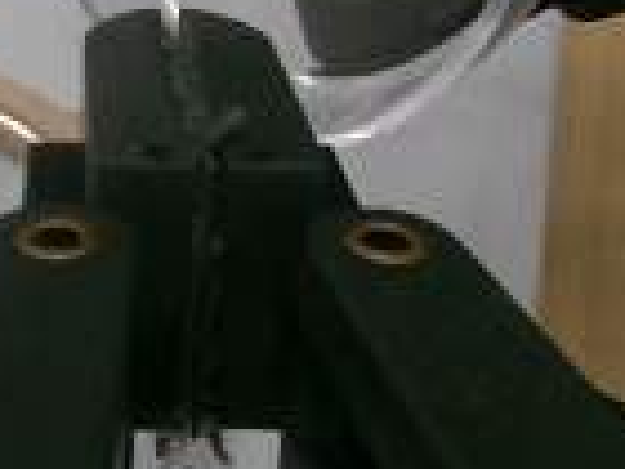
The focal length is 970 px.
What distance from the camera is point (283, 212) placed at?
8.8cm

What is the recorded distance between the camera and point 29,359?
6.3 cm

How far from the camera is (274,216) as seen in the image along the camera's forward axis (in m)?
0.09

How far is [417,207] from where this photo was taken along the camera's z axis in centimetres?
27.6

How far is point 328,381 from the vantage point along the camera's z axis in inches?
3.15

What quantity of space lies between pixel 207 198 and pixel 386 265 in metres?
0.02

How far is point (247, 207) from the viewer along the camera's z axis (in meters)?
0.09

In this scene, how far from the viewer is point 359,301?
0.07 meters

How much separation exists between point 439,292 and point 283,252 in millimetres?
17

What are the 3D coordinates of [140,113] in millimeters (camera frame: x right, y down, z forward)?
(-16, -12, 92)

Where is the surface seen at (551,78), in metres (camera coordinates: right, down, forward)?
(0.071, -0.049, 0.313)

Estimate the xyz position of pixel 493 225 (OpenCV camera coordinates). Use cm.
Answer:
(4.7, -0.3, 27.8)

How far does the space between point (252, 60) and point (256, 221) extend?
0.090 feet

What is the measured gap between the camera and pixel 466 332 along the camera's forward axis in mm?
71

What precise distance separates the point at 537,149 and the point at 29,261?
24.0 centimetres

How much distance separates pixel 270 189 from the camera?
0.09 m
